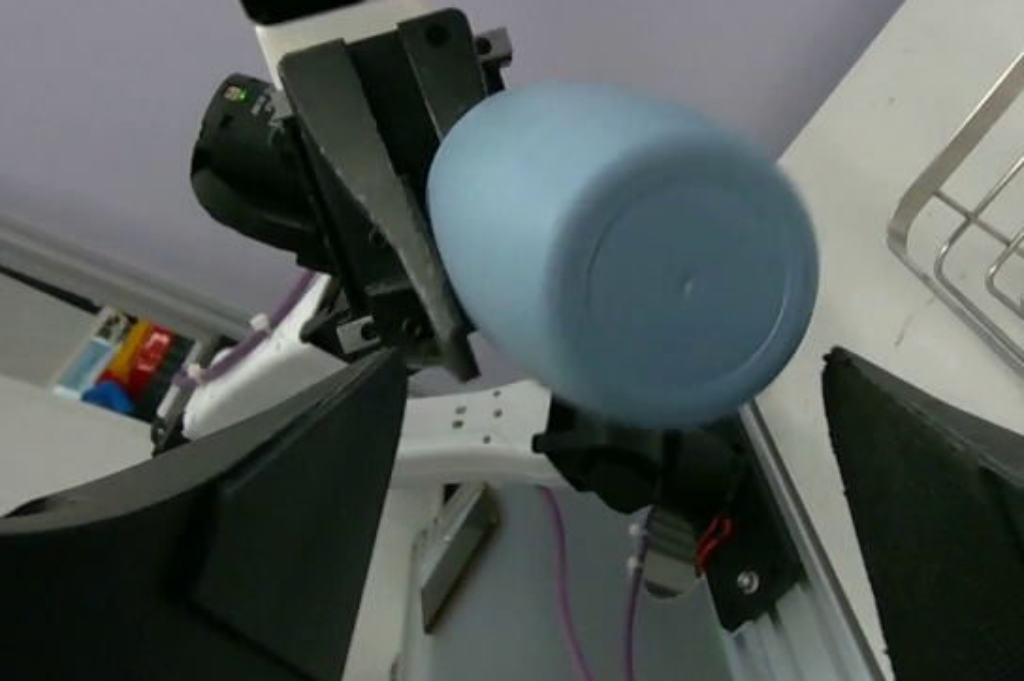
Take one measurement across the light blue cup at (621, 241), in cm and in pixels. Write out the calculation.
True size ≈ 4.8 cm
Opposite edges: (538, 378), (700, 115)
Size in pixels = √((700 − 538)² + (378 − 115)²) = 309 px
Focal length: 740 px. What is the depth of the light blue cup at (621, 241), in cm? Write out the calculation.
Depth = focal length × true size ÷ size in pixels = 740 × 4.8 ÷ 309 = 11.5 cm
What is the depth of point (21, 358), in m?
2.695
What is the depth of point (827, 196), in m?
0.601
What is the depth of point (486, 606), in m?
0.794
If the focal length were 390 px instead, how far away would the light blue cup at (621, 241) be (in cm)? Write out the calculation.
Depth = focal length × true size ÷ size in pixels = 390 × 4.8 ÷ 309 = 6.1 cm
